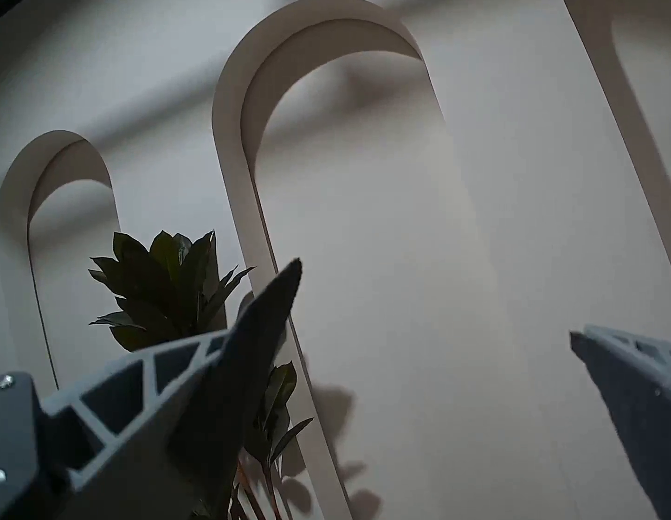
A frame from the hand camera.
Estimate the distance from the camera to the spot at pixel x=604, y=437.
The spot at pixel x=604, y=437 appears at a camera distance of 121 cm.

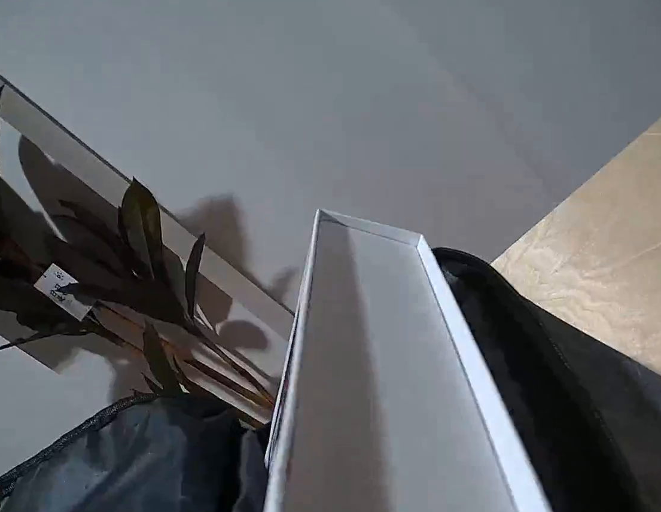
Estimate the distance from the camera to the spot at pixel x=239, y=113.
The spot at pixel x=239, y=113 appears at a camera distance of 157 cm.

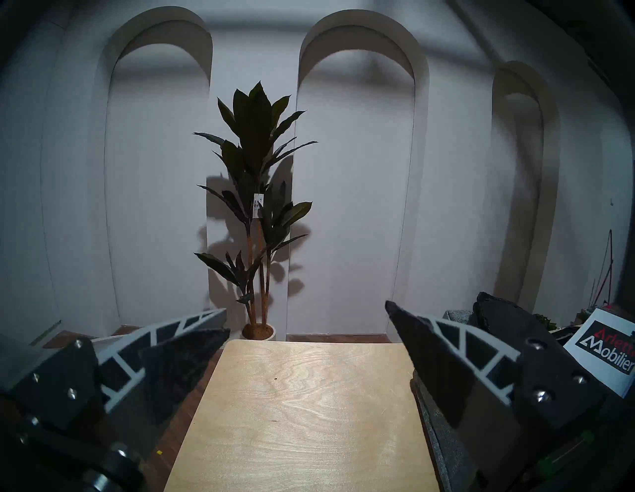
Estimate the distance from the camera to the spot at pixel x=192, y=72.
The spot at pixel x=192, y=72 appears at a camera distance of 135 cm.

